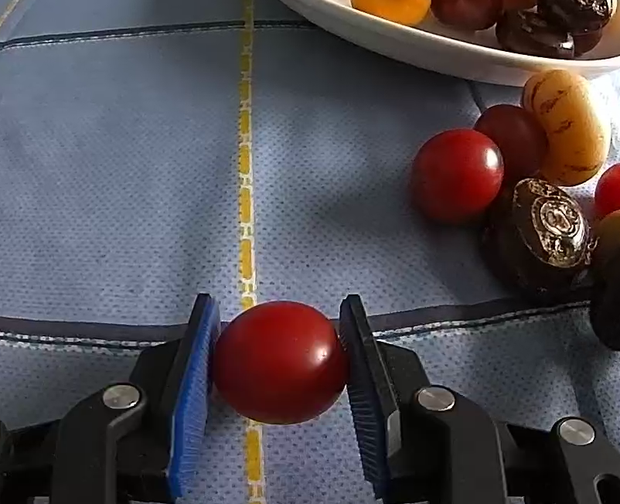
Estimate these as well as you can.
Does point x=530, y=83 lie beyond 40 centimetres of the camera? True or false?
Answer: false
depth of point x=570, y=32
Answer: ~19.2 centimetres
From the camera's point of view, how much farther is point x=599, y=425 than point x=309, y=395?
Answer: ~2.4 centimetres
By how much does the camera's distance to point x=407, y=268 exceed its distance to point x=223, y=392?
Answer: ~4.6 centimetres
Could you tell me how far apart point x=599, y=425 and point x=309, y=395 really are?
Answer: ~10.3 centimetres
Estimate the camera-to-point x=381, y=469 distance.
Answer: ~7.5 centimetres
